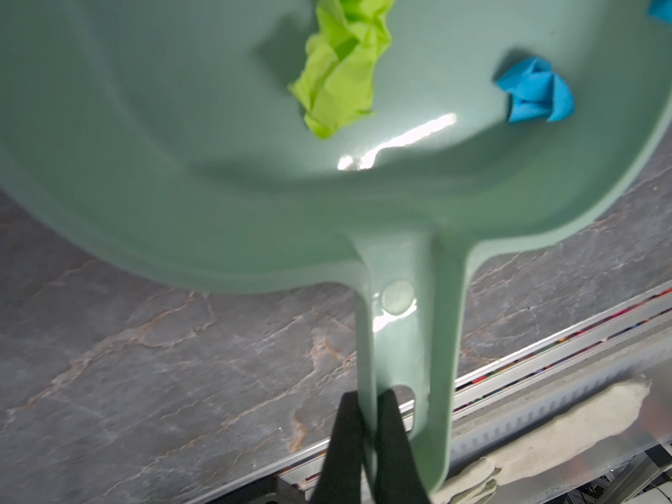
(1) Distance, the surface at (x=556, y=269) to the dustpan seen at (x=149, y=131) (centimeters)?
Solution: Best guess: 17.6cm.
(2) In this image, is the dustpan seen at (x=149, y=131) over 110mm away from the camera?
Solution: No.
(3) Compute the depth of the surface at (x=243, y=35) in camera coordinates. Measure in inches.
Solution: Approximately 2.7in.
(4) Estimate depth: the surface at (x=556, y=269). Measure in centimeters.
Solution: Depth: 13.8cm.
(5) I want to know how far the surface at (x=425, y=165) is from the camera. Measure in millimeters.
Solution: Close to 89mm.
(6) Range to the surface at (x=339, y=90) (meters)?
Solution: Its depth is about 0.069m.
